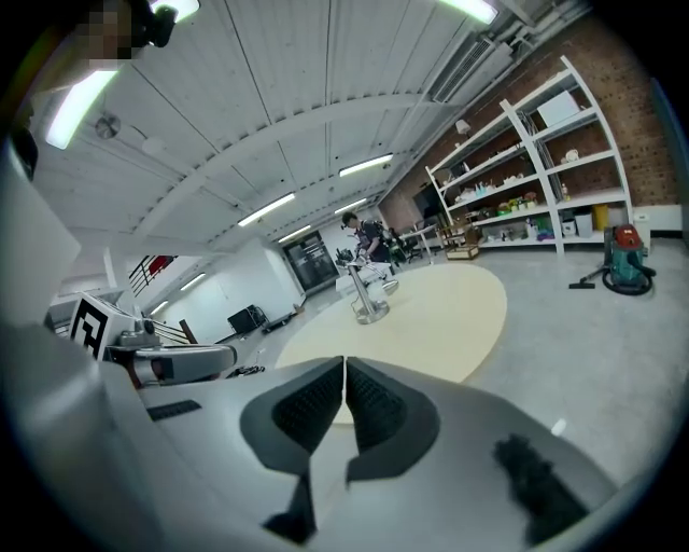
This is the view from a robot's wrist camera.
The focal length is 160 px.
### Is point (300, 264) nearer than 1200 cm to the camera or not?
Yes.

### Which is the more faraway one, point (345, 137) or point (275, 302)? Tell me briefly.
I'd go with point (275, 302).

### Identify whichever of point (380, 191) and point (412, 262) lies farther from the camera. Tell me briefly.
Point (380, 191) sits farther back.

